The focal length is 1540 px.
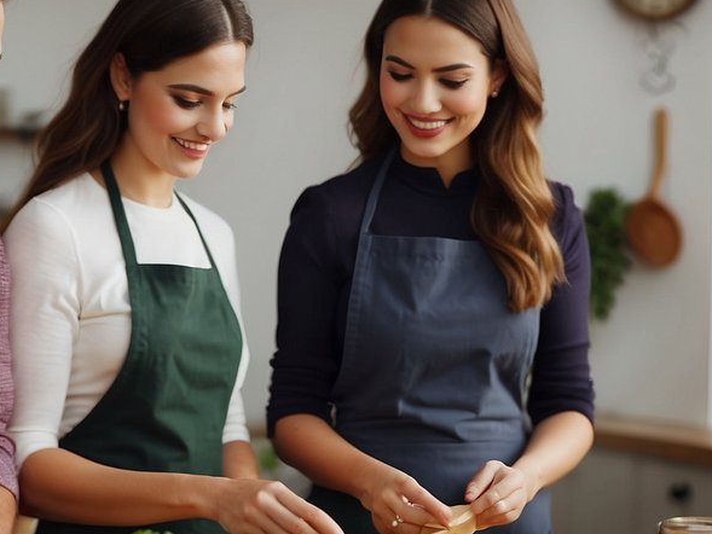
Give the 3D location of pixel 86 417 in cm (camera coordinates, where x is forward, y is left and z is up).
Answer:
(221, 39, -22)

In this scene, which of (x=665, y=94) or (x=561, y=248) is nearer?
(x=561, y=248)

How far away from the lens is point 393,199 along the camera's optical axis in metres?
2.47

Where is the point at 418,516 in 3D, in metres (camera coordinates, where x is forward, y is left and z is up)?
(2.01, -0.08, -0.33)

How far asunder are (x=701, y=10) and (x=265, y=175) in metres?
1.35

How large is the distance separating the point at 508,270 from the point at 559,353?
19cm

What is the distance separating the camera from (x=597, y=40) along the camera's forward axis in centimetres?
468

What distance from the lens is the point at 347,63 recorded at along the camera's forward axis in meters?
4.76

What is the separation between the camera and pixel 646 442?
4.11 m

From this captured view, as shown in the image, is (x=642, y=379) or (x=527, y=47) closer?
(x=527, y=47)

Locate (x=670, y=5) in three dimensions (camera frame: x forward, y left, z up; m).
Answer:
(4.47, -0.89, 0.74)

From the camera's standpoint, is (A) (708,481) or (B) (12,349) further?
(A) (708,481)

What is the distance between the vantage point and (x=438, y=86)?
7.61ft

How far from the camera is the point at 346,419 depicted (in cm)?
243

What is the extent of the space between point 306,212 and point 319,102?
7.60 ft

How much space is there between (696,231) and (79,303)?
2.57m

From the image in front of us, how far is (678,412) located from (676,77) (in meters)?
0.96

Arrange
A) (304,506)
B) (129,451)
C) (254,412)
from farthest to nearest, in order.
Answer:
(254,412) → (129,451) → (304,506)

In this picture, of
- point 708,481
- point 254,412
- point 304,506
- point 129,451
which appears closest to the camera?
point 304,506

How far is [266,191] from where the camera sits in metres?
4.71

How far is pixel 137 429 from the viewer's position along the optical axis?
222 centimetres

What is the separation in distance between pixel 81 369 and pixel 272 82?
260 cm

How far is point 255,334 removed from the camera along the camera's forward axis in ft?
15.4
